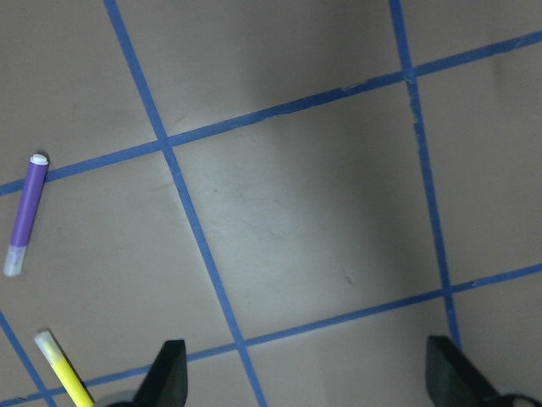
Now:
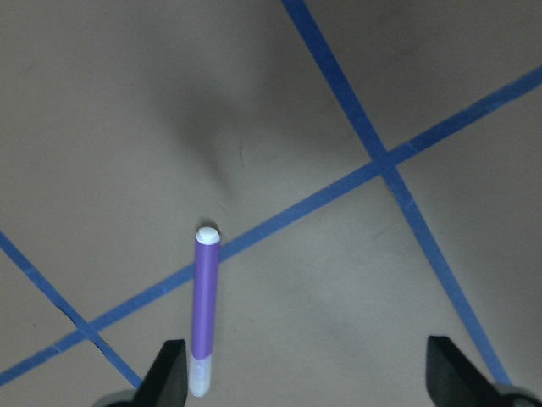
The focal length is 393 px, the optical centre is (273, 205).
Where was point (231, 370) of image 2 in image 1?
[39, 266]
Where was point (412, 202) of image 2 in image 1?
[179, 173]
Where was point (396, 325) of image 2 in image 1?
[160, 256]
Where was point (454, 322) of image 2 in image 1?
[198, 263]
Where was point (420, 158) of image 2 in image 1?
[186, 146]
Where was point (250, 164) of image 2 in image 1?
[78, 120]
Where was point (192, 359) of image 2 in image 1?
[10, 247]
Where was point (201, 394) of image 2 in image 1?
[10, 275]
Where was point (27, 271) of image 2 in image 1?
out of view
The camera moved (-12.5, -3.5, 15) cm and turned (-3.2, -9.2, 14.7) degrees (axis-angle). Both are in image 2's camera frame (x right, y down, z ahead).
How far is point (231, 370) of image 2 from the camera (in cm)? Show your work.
Match in image 1: (39, 266)
Lens distortion: small
With the camera's turn undone = (39, 266) rotated by (3.2, 9.2, -14.7) degrees = (137, 285)
Disparity in x = 137 - 231 = -94 px
Pixels from centre = 137 - 273 = -136 px
Depth = (focal length * move right - pixels from centre * move ahead) / disparity = (393 * (-12.5) - (-136) * 15) / (-94) = (-4912.5 - (-2040)) / (-94) = -2872.5 / (-94) = 30.6 cm
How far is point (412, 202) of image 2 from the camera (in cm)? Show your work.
Match in image 1: (179, 173)
Lens distortion: small
With the camera's turn undone = (179, 173) rotated by (3.2, 9.2, -14.7) degrees = (235, 169)
Disparity in x = 235 - 412 = -177 px
Pixels from centre = 235 - 273 = -38 px
Depth = (focal length * move right - pixels from centre * move ahead) / disparity = (393 * (-12.5) - (-38) * 15) / (-177) = (-4912.5 - (-570)) / (-177) = -4342.5 / (-177) = 24.5 cm
